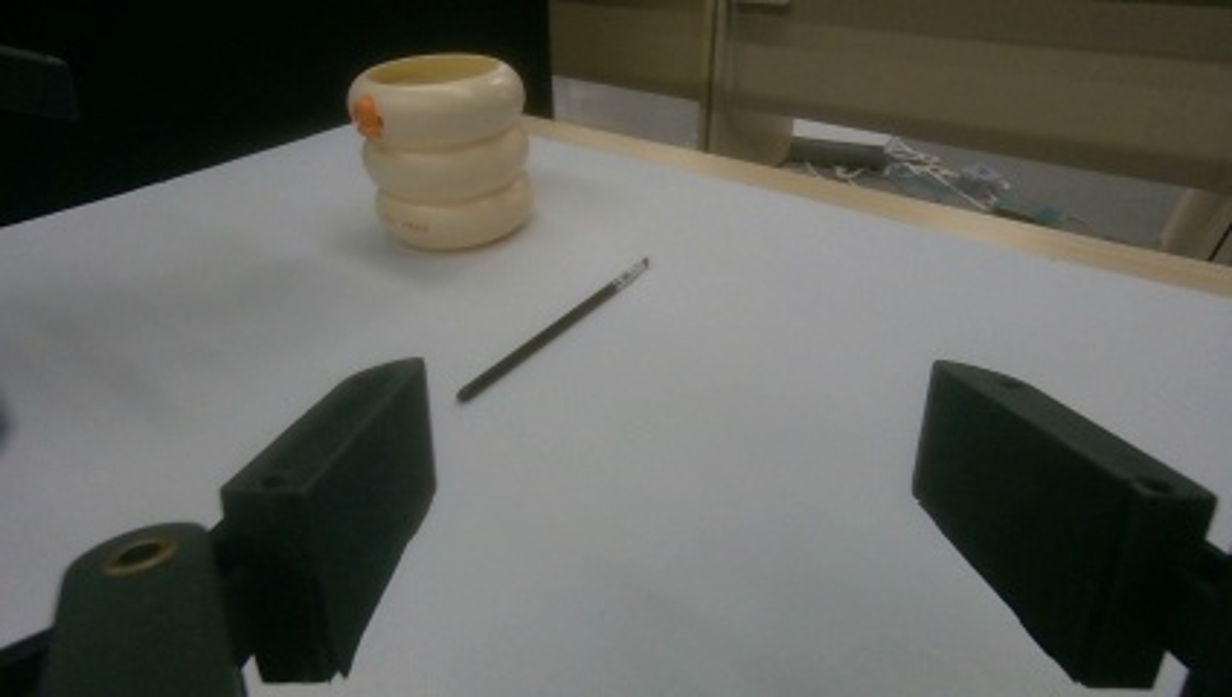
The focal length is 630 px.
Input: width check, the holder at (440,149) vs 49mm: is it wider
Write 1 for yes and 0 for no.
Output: 1
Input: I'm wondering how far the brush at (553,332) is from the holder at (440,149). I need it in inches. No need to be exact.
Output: The distance is about 5in.
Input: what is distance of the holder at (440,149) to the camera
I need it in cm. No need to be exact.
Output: Looks like 36cm.
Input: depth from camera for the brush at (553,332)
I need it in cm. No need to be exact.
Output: I'd estimate 32cm.
